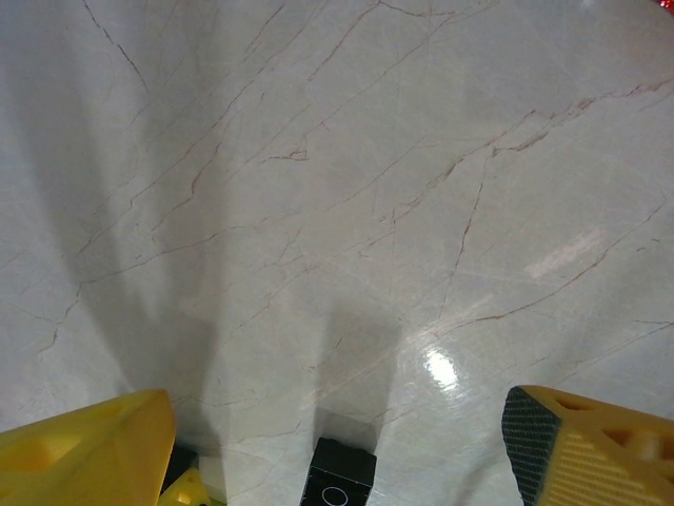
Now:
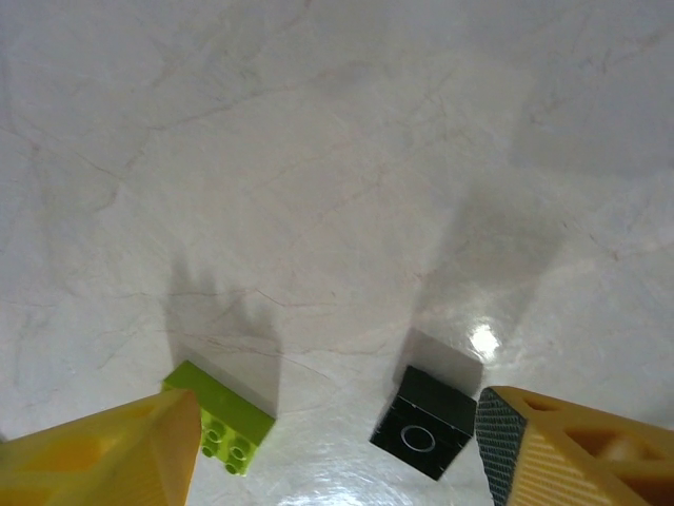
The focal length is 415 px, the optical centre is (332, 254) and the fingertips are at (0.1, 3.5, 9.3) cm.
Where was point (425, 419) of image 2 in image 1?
[336, 480]
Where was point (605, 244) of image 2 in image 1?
[428, 328]
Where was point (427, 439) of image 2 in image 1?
[341, 496]
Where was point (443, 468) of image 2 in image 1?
out of view
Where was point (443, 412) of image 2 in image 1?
[349, 472]
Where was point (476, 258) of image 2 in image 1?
[349, 349]
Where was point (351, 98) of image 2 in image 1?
[235, 250]
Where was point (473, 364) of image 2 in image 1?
[368, 426]
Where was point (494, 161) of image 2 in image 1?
[343, 283]
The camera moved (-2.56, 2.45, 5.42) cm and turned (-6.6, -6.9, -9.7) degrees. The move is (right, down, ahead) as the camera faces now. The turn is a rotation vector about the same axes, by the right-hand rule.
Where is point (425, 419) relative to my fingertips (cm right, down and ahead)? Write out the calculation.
Same point in image 1: (336, 480)
Lens distortion: small
With the camera's turn undone = (336, 480) rotated by (6.6, 6.9, 9.7) degrees = (352, 424)
Shift in x = 352 - 425 = -73 px
Pixels from centre = 352 - 332 = 20 px
Depth = (focal length × move right - pixels from centre × move ahead) / shift = (415 × (-2.56) - 20 × 5.42) / (-73) = (-1062.4 - 108.4) / (-73) = -1170.8 / (-73) = 16.0 cm
Right of the camera = (x - centre x) × depth / focal length = (425 - 332) × 16.0 / 415 = 3.6 cm
Down from the camera = (y - centre y) × depth / focal length = (419 - 254) × 16.0 / 415 = 6.4 cm
Offset = (right, down, depth) - fingertips = (3.6, 6.4, 16.0) - (0.1, 3.5, 9.3) = (3.5, 2.9, 6.7) cm
Between the fingers? no
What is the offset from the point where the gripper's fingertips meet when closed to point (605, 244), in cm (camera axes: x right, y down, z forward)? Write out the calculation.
Same point in image 1: (428, 328)
Lens distortion: small
With the camera's turn undone = (428, 328) rotated by (6.6, 6.9, 9.7) degrees = (470, 301)
Shift in x = 470 - 605 = -135 px
Pixels from centre = 470 - 332 = 138 px
Depth = (focal length × move right - pixels from centre × move ahead) / shift = (415 × (-2.56) - 138 × 5.42) / (-135) = (-1062.4 - 747.96) / (-135) = -1810.36 / (-135) = 13.4 cm
Right of the camera = (x - centre x) × depth / focal length = (605 - 332) × 13.4 / 415 = 8.8 cm
Down from the camera = (y - centre y) × depth / focal length = (244 - 254) × 13.4 / 415 = -0.3 cm
Offset = (right, down, depth) - fingertips = (8.8, -0.3, 13.4) - (0.1, 3.5, 9.3) = (8.7, -3.8, 4.1) cm
Between the fingers? no
